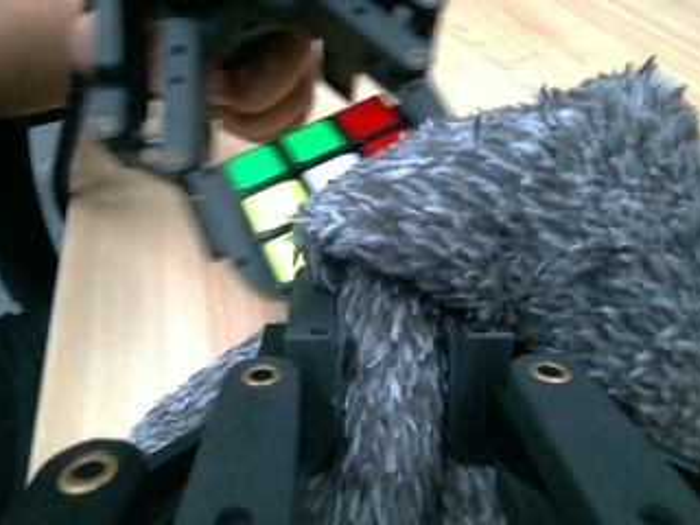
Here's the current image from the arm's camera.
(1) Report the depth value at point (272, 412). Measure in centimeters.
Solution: 6.0
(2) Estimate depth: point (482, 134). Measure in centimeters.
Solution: 7.9
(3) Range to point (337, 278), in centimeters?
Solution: 8.3
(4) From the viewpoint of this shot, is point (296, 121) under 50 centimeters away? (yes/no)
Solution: Yes.
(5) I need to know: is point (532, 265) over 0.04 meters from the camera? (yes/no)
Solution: Yes.
